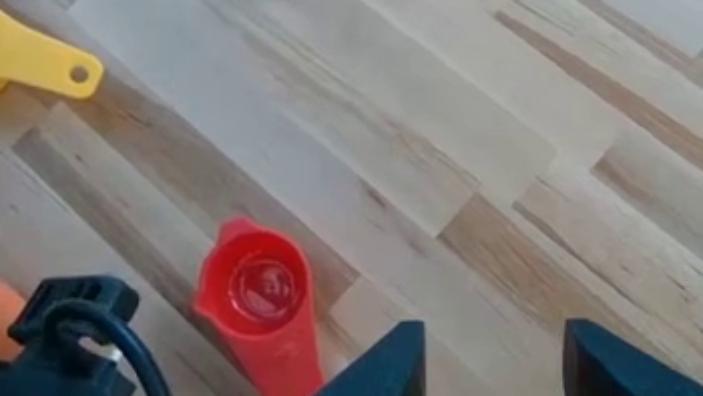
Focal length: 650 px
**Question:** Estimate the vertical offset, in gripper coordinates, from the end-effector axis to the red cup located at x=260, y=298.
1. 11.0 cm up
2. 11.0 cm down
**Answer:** 2

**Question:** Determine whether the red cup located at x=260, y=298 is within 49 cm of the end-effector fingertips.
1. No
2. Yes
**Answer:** 2

